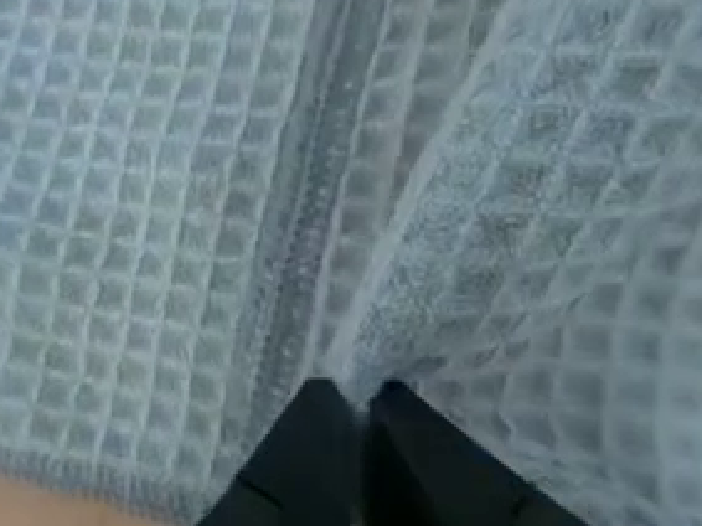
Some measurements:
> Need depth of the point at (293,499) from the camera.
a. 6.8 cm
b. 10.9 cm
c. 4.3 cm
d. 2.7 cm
a.
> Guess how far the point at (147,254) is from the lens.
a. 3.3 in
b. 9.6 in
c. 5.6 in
c.
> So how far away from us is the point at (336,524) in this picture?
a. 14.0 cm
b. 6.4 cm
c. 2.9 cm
b.
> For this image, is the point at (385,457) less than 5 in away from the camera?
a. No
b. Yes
b.
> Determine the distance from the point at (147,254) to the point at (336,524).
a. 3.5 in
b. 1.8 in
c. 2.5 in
a.
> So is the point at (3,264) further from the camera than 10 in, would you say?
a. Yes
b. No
b.
